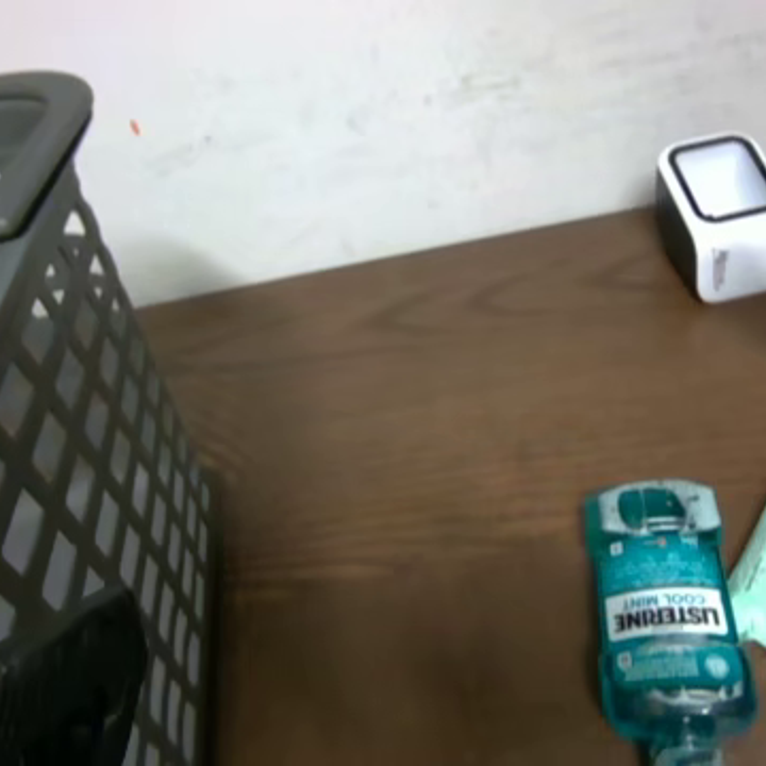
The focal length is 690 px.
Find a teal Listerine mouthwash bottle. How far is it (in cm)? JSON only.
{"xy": [677, 684], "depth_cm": 31.7}
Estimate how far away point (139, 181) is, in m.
0.596
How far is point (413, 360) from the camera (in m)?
0.561
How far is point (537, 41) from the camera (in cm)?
56.4
